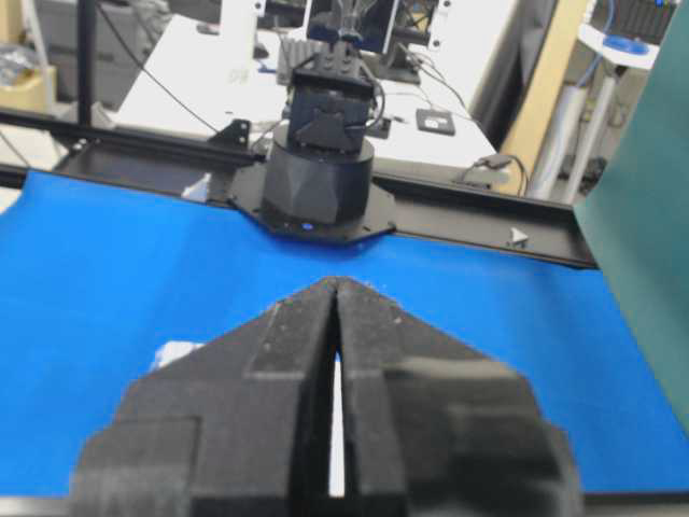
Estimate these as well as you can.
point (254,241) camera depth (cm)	74.2
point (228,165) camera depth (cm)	90.9
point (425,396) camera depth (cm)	7.7
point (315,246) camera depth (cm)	75.4
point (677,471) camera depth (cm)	54.0
